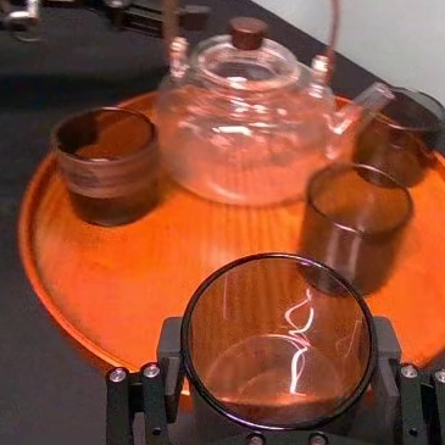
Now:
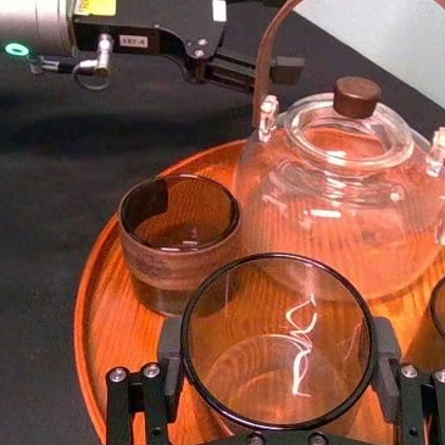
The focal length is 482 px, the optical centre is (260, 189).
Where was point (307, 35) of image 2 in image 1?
[231, 3]
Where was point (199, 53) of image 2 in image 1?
[116, 3]
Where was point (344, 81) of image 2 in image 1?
[238, 20]
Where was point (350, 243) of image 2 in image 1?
[250, 153]
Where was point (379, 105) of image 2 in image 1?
[269, 41]
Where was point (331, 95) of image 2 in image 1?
[230, 36]
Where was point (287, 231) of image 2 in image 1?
[198, 147]
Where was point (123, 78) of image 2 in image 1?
[56, 44]
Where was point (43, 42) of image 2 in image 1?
out of view
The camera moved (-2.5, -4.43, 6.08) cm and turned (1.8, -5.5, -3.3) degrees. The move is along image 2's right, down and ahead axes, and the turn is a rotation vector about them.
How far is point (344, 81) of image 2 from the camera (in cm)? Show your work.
Match in image 1: (238, 20)
Lens distortion: small
With the camera's turn undone = (238, 20) rotated by (-1.8, 5.5, 3.3) degrees = (294, 37)
Parallax in x = 294 - 344 = -50 px
Pixels from centre = 294 - 260 = 34 px
Depth = (focal length · move right - pixels from centre · move ahead) / parallax = (482 · (-2.5) - 34 · 6.08) / (-50) = (-1205 - 206.72) / (-50) = -1411.72 / (-50) = 28.2 cm
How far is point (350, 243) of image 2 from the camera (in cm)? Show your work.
Match in image 1: (250, 153)
Lens distortion: small
With the camera's turn undone = (250, 153) rotated by (-1.8, 5.5, 3.3) degrees = (298, 169)
Parallax in y = 169 - 243 = -74 px
Pixels from centre = 169 - 189 = -20 px
Depth = (focal length · move down - pixels from centre · move ahead) / parallax = (482 · (-4.43) - (-20) · 6.08) / (-74) = (-2135.26 - (-121.6)) / (-74) = -2013.66 / (-74) = 27.2 cm
